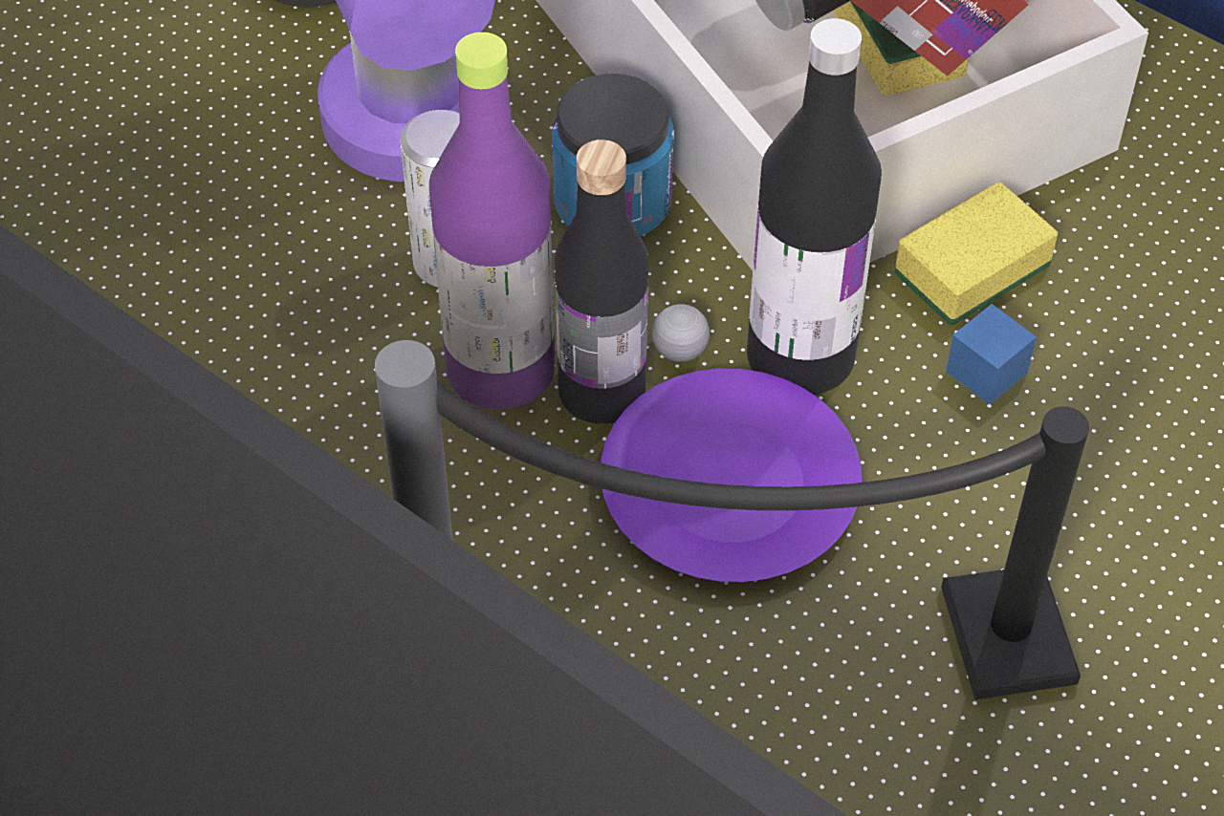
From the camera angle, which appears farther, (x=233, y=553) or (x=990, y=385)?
(x=990, y=385)

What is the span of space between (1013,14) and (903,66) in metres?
0.091

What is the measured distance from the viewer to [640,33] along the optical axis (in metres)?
1.623

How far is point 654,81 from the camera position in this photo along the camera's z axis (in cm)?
163.5

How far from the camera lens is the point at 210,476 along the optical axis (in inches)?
42.00

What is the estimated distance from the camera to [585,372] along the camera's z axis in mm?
1492

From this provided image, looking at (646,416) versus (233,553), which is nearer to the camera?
(233,553)

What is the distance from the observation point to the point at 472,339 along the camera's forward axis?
148.5 centimetres

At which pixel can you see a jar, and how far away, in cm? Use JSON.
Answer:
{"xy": [623, 123], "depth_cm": 157.3}

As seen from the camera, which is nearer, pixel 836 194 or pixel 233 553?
pixel 233 553

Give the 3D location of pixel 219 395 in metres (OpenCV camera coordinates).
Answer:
(-0.179, -0.006, 1.029)

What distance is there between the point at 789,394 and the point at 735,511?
0.098 metres

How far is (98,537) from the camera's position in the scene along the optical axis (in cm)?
124.4

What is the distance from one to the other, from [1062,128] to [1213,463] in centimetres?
27.5

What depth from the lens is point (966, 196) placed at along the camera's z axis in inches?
63.95

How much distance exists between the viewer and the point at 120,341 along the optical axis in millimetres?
1048

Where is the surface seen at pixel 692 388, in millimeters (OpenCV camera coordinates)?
(55, -13, 1536)

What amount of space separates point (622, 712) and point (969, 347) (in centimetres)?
66.0
